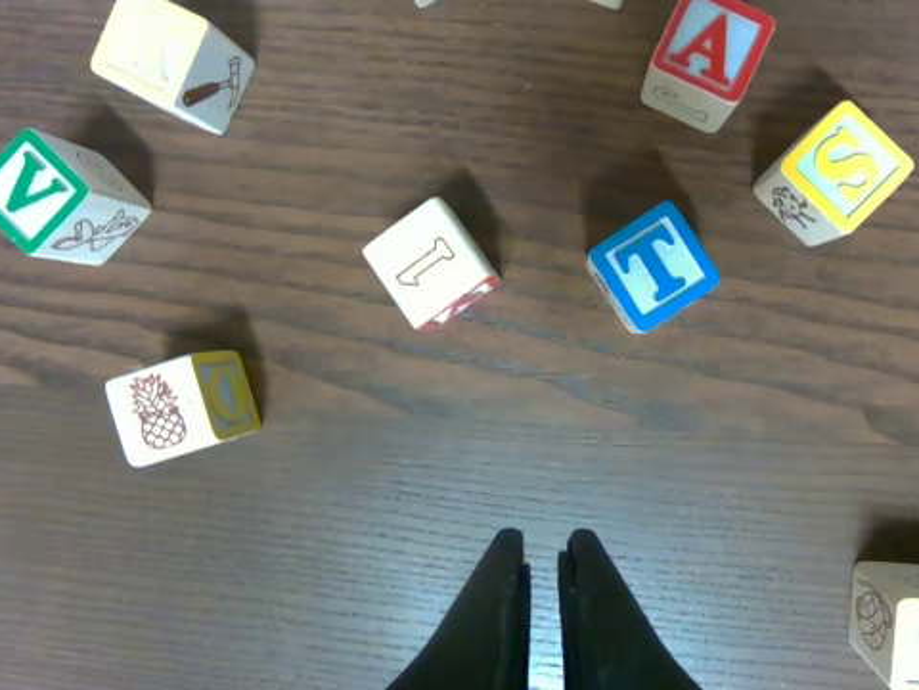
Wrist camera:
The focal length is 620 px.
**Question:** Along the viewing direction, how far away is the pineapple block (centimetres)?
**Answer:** 19.6

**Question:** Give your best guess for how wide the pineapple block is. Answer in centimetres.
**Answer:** 3.0

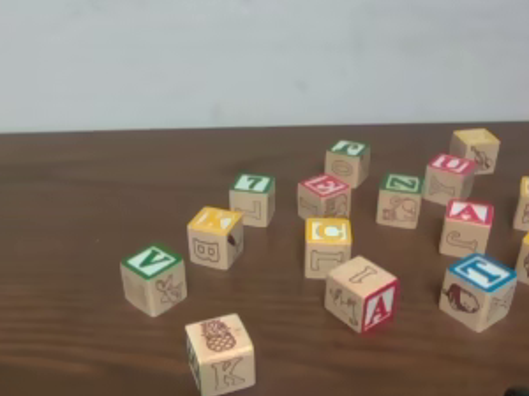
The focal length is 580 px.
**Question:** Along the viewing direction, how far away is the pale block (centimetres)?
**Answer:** 29.2

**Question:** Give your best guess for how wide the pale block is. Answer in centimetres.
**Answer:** 3.3

